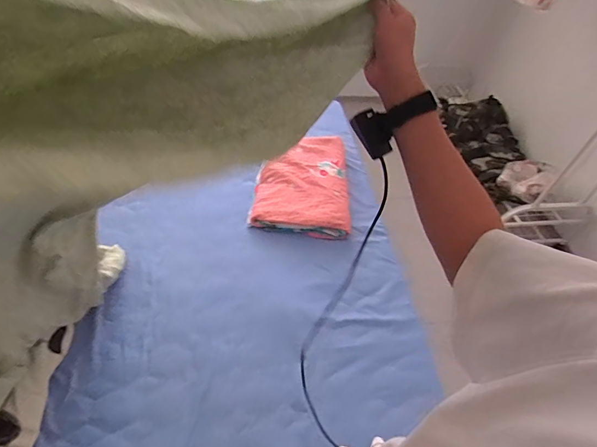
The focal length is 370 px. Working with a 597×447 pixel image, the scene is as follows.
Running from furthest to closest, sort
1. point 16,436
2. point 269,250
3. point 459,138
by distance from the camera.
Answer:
point 459,138
point 269,250
point 16,436

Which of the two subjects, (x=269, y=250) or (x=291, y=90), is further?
(x=269, y=250)

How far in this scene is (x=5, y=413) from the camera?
35.16 inches

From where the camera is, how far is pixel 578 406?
0.769 feet

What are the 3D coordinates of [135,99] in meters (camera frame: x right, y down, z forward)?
(-0.182, -0.138, 0.409)

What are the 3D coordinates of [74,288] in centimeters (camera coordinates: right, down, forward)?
(-57.6, 16.7, 94.0)

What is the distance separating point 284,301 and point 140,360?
1.508ft

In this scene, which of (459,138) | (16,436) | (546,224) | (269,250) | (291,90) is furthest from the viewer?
(459,138)

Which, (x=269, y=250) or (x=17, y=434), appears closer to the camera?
(x=17, y=434)

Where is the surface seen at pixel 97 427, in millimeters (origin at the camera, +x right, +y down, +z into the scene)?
(-518, 525, 946)

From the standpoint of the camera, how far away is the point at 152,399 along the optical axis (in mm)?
988

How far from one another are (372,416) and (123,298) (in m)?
0.832

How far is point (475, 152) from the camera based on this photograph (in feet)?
6.508

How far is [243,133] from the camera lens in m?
0.420

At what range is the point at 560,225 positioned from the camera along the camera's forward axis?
1.751 metres

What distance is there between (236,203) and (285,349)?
0.571 meters

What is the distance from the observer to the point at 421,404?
1.049 meters

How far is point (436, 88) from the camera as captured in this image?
2387mm

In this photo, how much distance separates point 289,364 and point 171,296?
1.425 ft

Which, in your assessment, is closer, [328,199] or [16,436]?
[16,436]

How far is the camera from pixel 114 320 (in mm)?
1130

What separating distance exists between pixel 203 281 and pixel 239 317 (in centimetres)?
18.1

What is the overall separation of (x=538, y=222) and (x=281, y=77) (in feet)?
5.640
